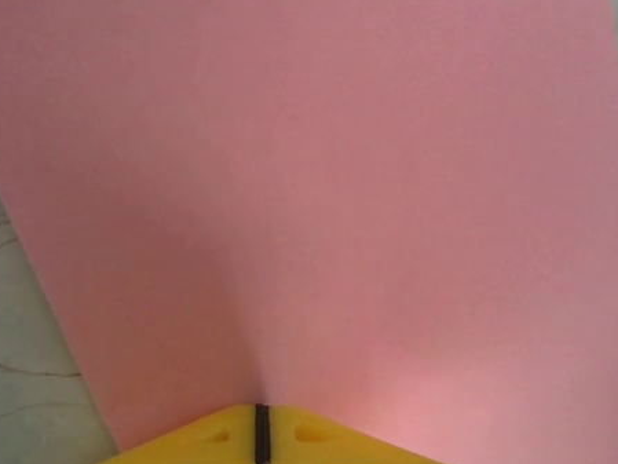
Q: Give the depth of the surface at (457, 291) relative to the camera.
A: Roughly 108 millimetres.
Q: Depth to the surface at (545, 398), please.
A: Roughly 142 millimetres.
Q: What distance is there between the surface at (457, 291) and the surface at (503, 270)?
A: Roughly 14 millimetres.
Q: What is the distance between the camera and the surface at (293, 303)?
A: Roughly 88 millimetres.
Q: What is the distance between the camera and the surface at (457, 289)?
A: Roughly 108 millimetres.
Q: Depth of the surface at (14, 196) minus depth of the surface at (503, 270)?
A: Roughly -53 millimetres.
